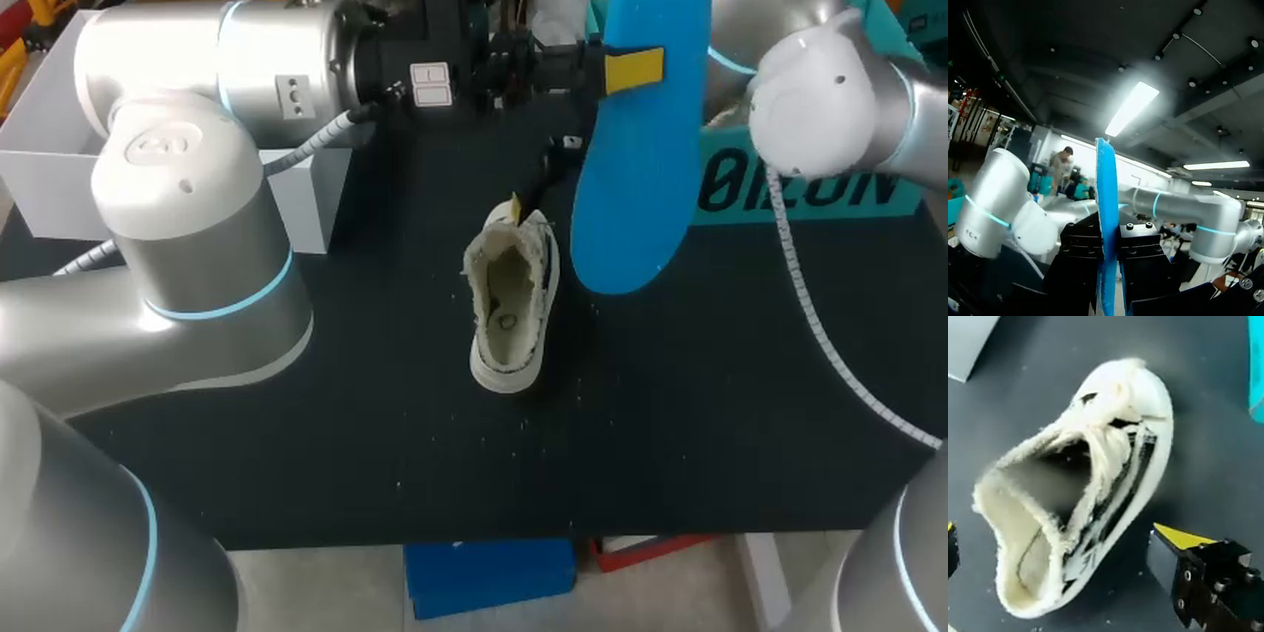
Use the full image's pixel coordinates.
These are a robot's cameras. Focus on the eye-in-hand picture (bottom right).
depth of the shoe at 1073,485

About 16.8 cm

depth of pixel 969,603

About 28.5 cm

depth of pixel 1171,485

About 24.0 cm

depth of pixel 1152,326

About 25.3 cm

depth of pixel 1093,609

About 24.7 cm

